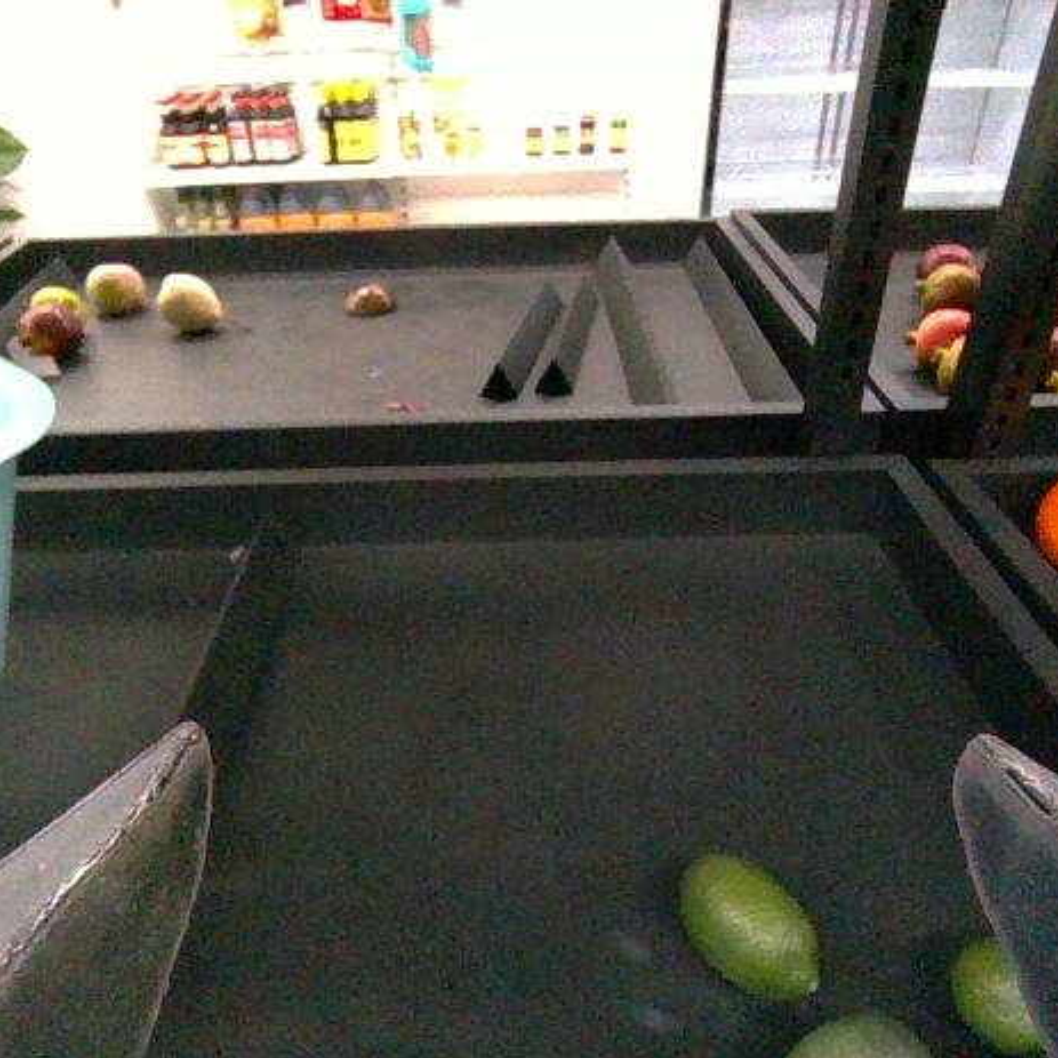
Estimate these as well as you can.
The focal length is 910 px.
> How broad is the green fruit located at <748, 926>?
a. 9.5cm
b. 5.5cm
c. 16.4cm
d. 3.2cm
b
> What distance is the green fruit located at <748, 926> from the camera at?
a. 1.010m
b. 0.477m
b
